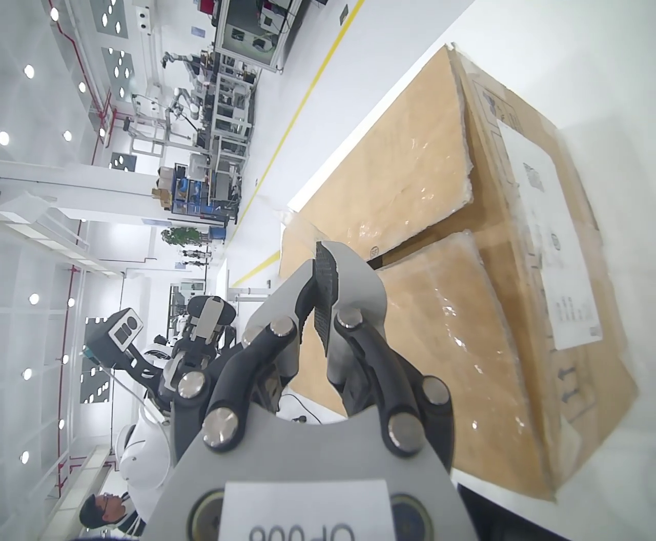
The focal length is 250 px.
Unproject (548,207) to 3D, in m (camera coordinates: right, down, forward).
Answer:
(0.134, -0.031, 0.135)

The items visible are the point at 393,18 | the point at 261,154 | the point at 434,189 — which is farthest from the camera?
the point at 261,154

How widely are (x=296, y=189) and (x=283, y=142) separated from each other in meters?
0.830

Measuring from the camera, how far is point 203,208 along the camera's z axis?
5180 mm

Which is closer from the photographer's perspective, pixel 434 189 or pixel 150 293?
pixel 434 189

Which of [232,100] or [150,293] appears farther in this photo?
[150,293]

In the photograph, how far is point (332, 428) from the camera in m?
0.058

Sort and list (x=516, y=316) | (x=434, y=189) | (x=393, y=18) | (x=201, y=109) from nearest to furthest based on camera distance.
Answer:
(x=516, y=316), (x=434, y=189), (x=393, y=18), (x=201, y=109)

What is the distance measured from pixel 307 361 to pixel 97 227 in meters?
7.667

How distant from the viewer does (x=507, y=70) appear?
241mm

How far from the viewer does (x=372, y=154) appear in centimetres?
18.6

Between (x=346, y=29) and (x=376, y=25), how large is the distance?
450 millimetres

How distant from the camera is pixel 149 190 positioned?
4.904 m

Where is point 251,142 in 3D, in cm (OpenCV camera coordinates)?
(-128.1, -219.3, 452.5)

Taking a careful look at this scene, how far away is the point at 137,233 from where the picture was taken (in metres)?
6.023

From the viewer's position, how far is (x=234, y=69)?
4.201 meters

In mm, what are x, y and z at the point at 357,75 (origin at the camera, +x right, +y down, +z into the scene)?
(253, -1259, 1613)

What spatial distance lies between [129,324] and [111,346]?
3.7 cm

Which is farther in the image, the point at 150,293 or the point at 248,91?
the point at 150,293

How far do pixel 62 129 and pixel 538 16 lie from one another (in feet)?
22.855

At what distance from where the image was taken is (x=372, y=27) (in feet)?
4.844

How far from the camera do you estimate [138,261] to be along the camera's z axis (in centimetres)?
602.0

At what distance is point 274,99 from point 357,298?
400.6 cm
